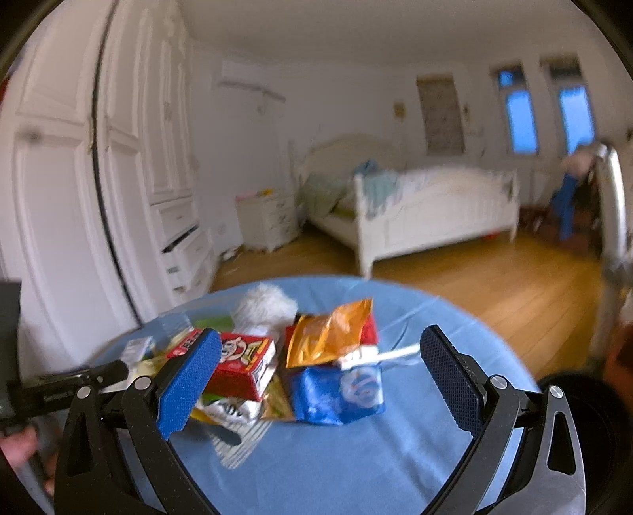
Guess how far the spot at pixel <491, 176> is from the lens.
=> 1.691 metres.
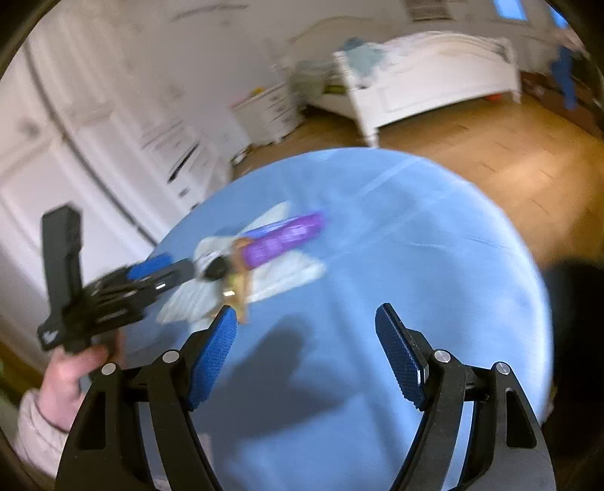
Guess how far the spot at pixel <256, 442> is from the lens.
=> 0.121 metres.
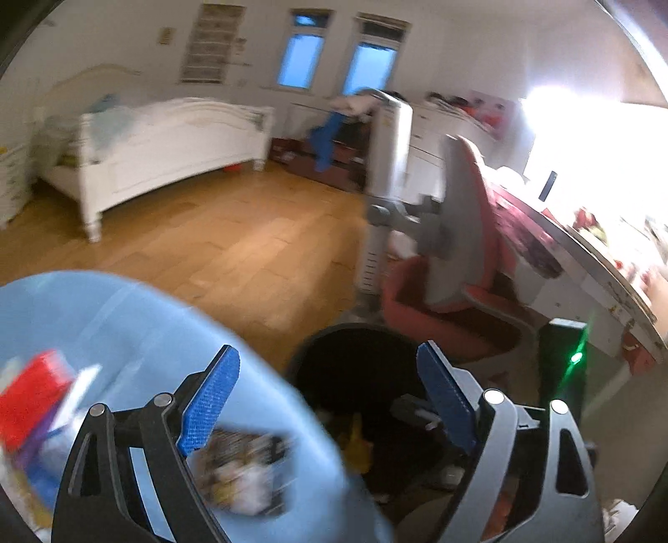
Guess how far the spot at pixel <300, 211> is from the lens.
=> 1.862 metres.
